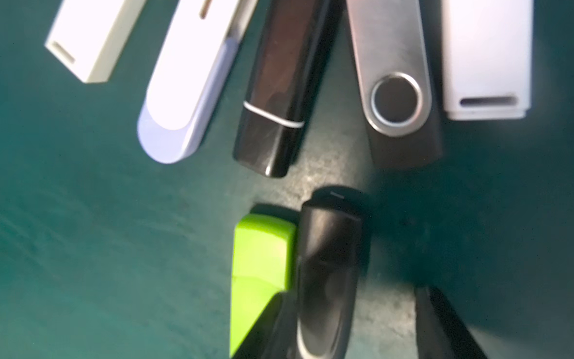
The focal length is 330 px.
### Estimate the distance between the camera and pixel (498, 60).
a. 4.5 centimetres b. 3.2 centimetres c. 2.2 centimetres d. 6.5 centimetres
d.

### Say which is more distant from the camera: pixel (341, 285) or pixel (92, 301).
a. pixel (341, 285) b. pixel (92, 301)
b.

### What's the additional depth of pixel (135, 350) compared with pixel (295, 79)?
a. 3.4 centimetres b. 6.5 centimetres
b.

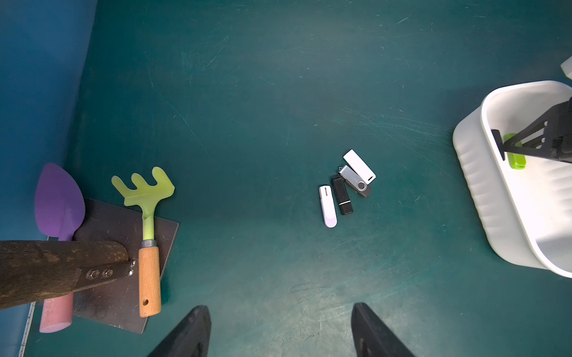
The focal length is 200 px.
### Estimate the distance between the camera and pixel (86, 205).
a. 59.6 centimetres b. 124.4 centimetres c. 28.5 centimetres d. 13.7 centimetres
c.

### Say which is more distant from the camera: pixel (399, 175) or pixel (108, 278).
a. pixel (399, 175) b. pixel (108, 278)
a.

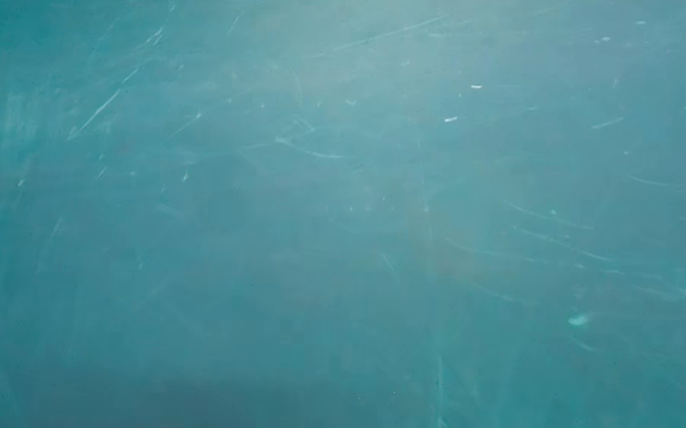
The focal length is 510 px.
### Estimate the distance between the camera and pixel (51, 377).
a. 15.8 centimetres b. 26.2 centimetres c. 9.5 centimetres d. 5.8 centimetres
a.

### Say which is more distant from the camera: pixel (594, 241) or pixel (244, 10).
a. pixel (594, 241) b. pixel (244, 10)
b.

